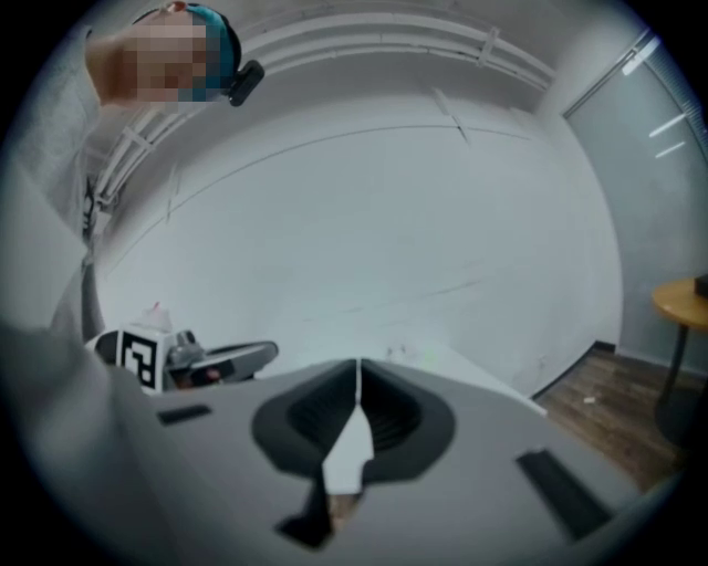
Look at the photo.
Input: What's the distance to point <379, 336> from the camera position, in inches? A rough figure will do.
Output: Looks like 33 inches.
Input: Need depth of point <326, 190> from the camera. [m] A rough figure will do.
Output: Roughly 0.87 metres.
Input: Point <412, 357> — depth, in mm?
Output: About 808 millimetres from the camera.
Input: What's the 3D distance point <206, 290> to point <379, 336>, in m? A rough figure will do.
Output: Best guess: 1.14 metres.
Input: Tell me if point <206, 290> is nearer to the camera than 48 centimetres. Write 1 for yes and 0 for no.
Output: 0
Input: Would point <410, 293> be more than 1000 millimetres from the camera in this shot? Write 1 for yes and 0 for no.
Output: 0
